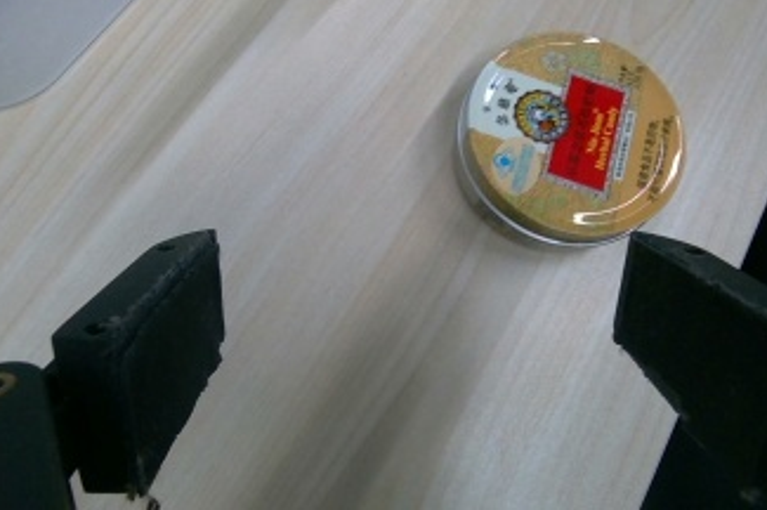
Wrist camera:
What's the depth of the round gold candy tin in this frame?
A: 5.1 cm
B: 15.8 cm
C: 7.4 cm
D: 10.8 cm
B
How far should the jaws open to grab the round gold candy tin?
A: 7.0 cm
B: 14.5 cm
A
